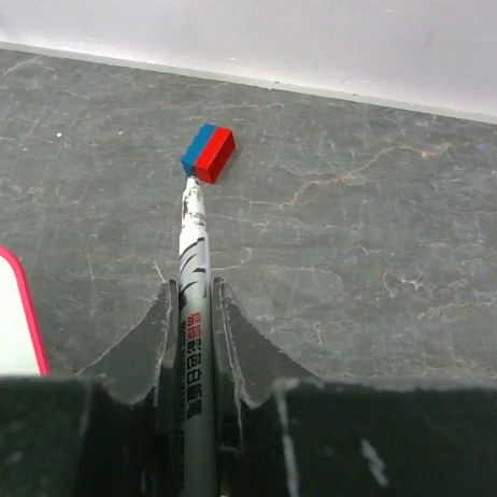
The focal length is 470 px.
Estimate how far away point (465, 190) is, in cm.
50.2
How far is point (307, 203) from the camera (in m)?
0.536
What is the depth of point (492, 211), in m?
0.483
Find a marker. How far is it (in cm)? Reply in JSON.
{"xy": [192, 209], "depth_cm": 16.4}
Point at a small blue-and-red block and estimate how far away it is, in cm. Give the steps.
Location: (211, 147)
Edge pixels: (191, 142), (225, 162)
Size in pixels = √((225 - 191)² + (162 - 142)²) = 39 px
True size ≈ 4.9 cm
Distance from the camera = focal length × true size / size in pixels = 470 × 4.9 / 39 = 59.1 cm
